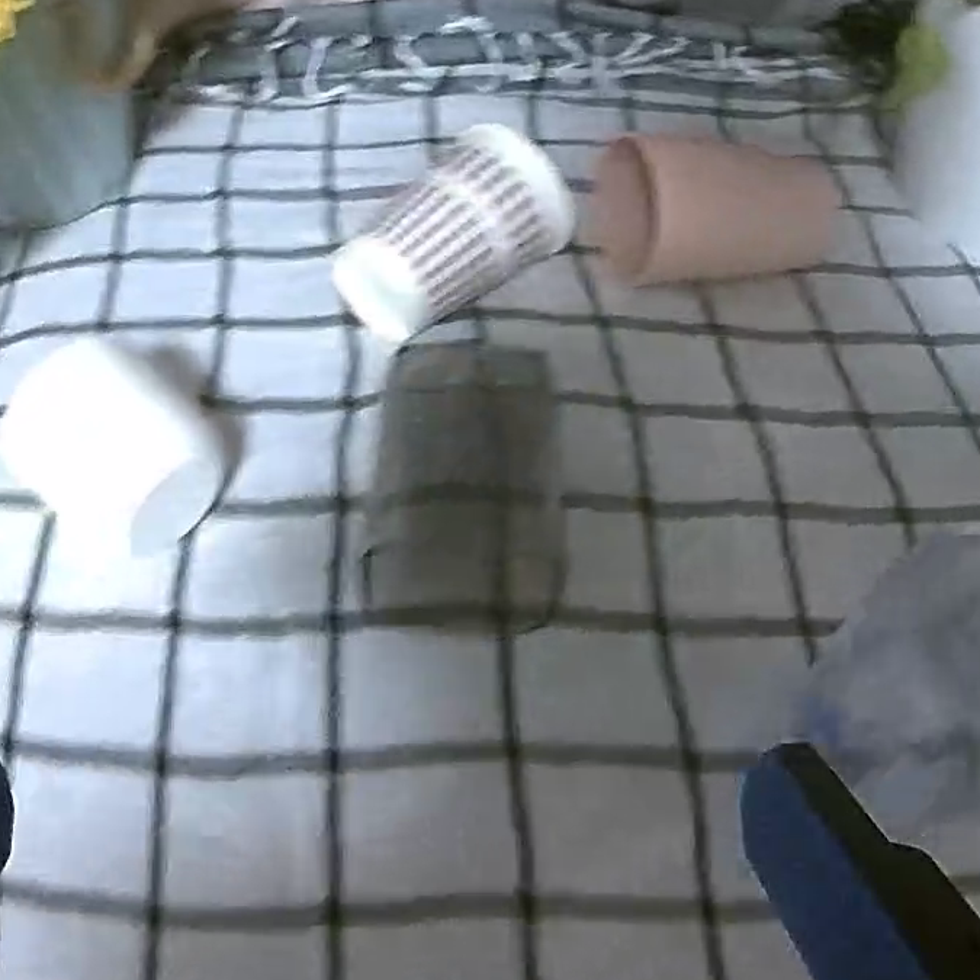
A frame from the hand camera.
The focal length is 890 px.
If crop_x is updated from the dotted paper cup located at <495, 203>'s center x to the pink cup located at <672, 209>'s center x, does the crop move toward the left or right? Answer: right
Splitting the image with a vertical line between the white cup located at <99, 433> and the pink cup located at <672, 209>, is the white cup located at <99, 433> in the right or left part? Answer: left
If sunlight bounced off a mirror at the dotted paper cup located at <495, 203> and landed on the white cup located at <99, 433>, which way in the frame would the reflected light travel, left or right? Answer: left
